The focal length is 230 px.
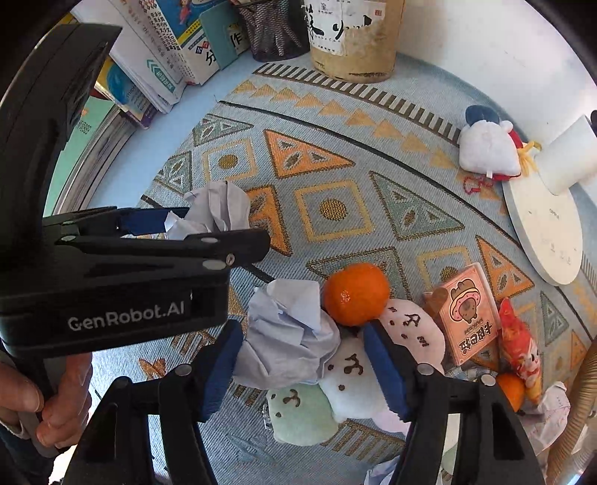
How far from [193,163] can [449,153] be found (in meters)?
0.23

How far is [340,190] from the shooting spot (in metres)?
0.16

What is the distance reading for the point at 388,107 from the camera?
0.17m

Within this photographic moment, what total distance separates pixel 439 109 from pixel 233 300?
0.27 m

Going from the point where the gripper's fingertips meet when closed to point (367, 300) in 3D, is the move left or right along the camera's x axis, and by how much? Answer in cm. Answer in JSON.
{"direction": "right", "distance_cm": 3.3}

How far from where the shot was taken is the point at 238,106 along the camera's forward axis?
19.0 centimetres

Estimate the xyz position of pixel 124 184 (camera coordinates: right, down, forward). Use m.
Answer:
(-0.202, -0.092, 0.193)

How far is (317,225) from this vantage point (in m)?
0.16

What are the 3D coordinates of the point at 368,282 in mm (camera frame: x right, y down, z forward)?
(35, 9, 115)

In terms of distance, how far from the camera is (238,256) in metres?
0.10

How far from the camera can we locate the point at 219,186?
0.12 meters

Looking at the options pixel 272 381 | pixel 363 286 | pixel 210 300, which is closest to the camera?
pixel 210 300

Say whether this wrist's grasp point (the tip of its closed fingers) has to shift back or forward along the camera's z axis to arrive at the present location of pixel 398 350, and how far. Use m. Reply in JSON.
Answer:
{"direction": "back", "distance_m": 0.043}

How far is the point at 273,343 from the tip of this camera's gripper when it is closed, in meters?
0.03

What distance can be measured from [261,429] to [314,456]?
4.6 centimetres

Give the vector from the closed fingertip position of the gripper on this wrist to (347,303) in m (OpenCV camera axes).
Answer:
(0.023, -0.016, -0.014)

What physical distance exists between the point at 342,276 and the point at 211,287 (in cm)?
7.5

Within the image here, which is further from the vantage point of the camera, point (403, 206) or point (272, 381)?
point (403, 206)

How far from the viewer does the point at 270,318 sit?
4.26 inches

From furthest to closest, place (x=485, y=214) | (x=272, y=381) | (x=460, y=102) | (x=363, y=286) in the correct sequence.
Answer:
(x=460, y=102) > (x=485, y=214) > (x=363, y=286) > (x=272, y=381)

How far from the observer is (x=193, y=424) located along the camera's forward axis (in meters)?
0.05

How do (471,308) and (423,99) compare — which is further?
(423,99)

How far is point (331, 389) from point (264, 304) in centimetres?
5.5

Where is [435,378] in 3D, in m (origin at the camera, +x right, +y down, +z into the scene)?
(0.049, 0.042, 0.066)

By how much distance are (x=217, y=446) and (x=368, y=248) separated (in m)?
0.20

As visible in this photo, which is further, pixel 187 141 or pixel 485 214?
pixel 187 141

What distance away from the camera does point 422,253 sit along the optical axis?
0.15 metres
